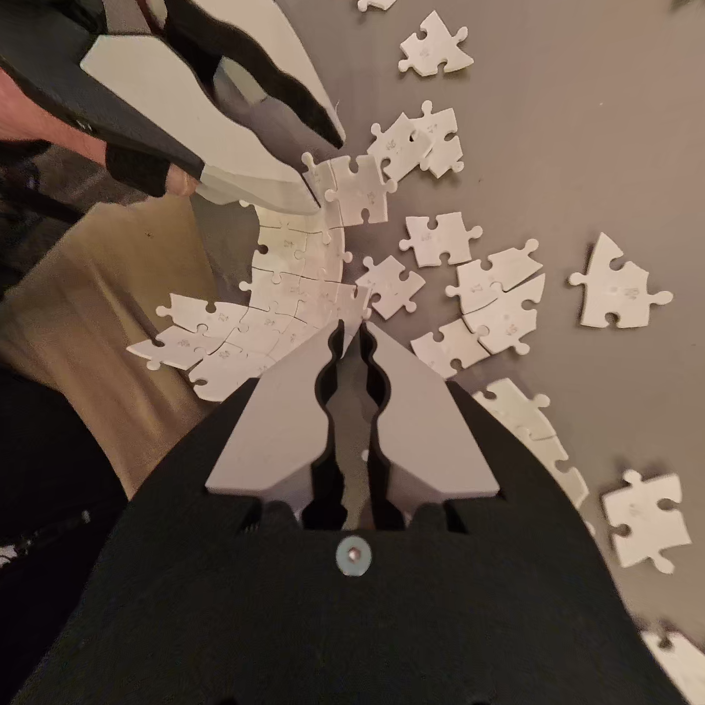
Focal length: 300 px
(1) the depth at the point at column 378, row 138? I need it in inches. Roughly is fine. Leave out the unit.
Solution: 7
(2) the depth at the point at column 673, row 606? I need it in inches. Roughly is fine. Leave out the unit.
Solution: 5
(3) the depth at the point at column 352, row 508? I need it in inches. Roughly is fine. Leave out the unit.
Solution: 6
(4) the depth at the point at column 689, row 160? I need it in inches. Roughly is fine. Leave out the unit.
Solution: 5
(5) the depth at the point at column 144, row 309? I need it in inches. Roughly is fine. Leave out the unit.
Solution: 9
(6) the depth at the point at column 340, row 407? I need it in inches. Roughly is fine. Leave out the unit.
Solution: 7
